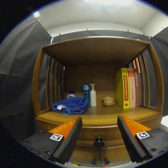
Q: Give the depth of the wooden cabinet seen at x=97, y=137 relative to the camera. (Unit: cm) A rough figure will do.
A: 22 centimetres
Q: Depth to the saucer seen at x=108, y=105, please. (Unit: cm) A rough figure will do.
A: 50 centimetres
Q: What's the camera's distance to the bench seen at x=99, y=116? (Unit: cm) A rough figure will do.
A: 31 centimetres
Q: What's the z-distance of the blue cap seen at x=71, y=94 from the camera? (Unit: cm) A rough figure will do.
A: 60 centimetres
Q: Depth-wise, the point at x=39, y=68 or the point at x=55, y=99: which comes first?
A: the point at x=39, y=68
Q: Depth of the point at x=129, y=106 from the viewer? (Unit: cm) A rough figure will do.
A: 38 centimetres
